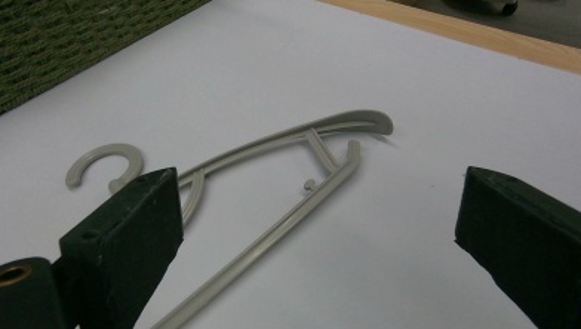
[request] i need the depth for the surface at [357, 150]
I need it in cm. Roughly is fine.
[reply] Approximately 27 centimetres
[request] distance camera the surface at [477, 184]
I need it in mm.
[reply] Approximately 86 millimetres
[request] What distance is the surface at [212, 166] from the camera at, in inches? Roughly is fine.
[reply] Approximately 11 inches
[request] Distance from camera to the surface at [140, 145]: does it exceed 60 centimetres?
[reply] No
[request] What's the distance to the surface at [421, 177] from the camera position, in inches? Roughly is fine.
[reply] Approximately 10 inches
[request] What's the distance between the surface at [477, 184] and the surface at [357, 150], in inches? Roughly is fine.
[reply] Approximately 7 inches
